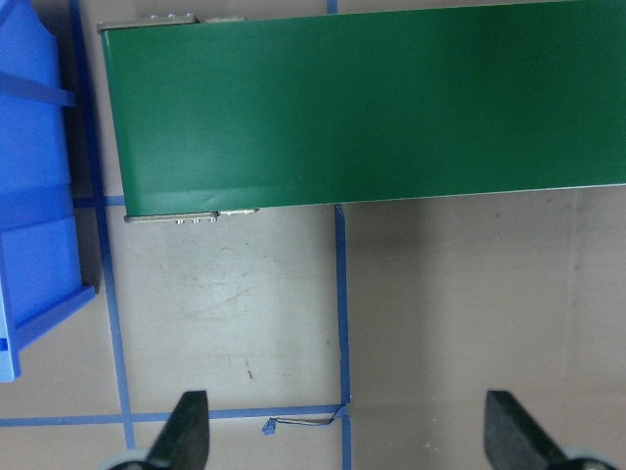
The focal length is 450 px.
- How far across, left or right, is the blue bin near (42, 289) from the jaws?
[a] 0.251 m right
[b] 0.251 m left
- b
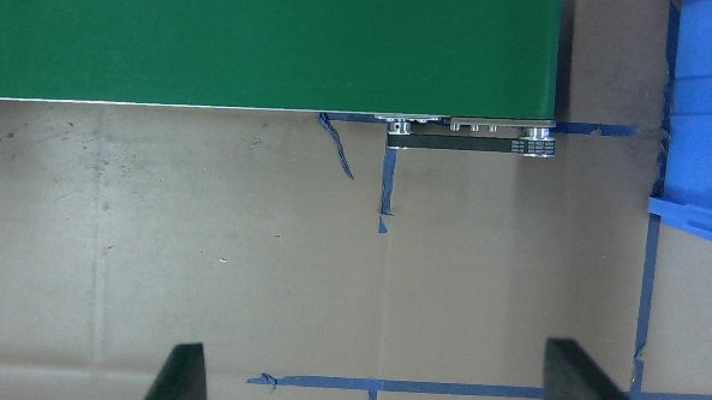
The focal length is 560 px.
- How far across, left or right, is the blue bin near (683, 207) from the jaws?
[a] 0.268 m right
[b] 0.268 m left
- a
